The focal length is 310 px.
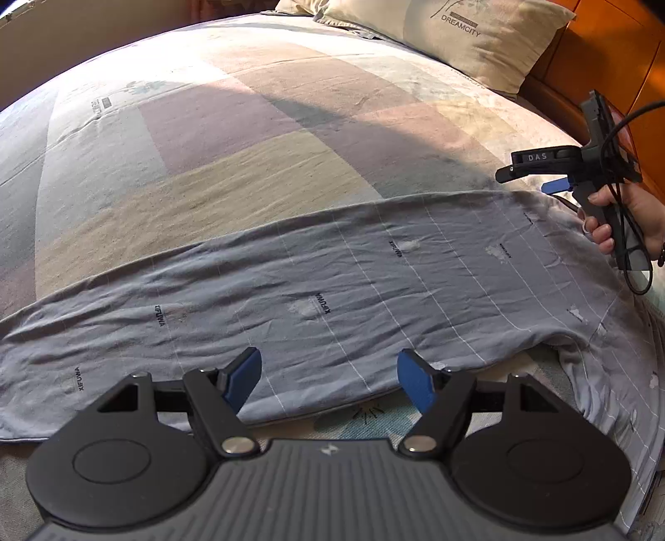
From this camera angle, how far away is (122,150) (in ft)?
0.982

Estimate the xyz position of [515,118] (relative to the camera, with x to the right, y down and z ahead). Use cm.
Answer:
(39.8, -34.7, 51.0)

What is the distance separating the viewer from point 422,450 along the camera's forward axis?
5.8 cm

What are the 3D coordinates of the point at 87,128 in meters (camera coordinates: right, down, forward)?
(-0.376, -0.236, 0.327)

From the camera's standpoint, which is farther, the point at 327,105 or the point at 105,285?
the point at 327,105

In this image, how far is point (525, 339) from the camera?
21.8 centimetres

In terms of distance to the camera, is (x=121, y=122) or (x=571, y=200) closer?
(x=121, y=122)

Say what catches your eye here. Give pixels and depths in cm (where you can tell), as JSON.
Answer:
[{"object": "pillow", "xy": [477, 37], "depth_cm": 50.7}, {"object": "wooden headboard", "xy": [602, 53]}, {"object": "grey garment", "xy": [332, 283], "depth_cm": 24.1}]

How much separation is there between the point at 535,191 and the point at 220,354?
1.436 ft

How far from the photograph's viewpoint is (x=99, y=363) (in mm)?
174

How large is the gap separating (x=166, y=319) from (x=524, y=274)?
0.324m

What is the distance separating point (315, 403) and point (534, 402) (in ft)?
0.453

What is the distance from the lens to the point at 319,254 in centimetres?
25.4

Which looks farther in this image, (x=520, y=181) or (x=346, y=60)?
(x=346, y=60)

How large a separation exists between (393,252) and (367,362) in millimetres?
103

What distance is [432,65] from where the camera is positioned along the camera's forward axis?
61.3 cm

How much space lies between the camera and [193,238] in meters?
0.247

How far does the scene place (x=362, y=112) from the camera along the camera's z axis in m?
0.392
